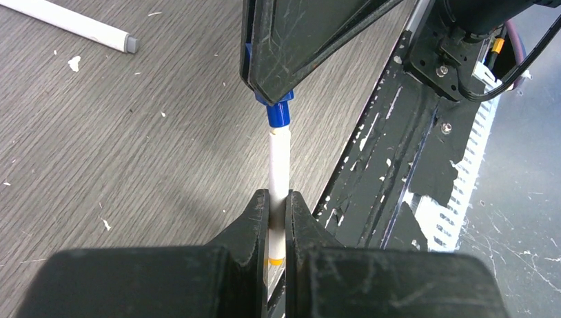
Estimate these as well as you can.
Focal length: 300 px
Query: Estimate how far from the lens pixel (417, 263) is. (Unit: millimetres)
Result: About 33 mm.
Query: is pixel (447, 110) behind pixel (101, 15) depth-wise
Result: Yes.
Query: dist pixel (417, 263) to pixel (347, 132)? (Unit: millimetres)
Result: About 221 mm.
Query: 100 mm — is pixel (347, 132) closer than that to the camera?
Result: No.
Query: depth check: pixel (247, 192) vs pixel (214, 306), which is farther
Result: Pixel (247, 192).
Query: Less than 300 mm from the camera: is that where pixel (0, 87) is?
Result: Yes.
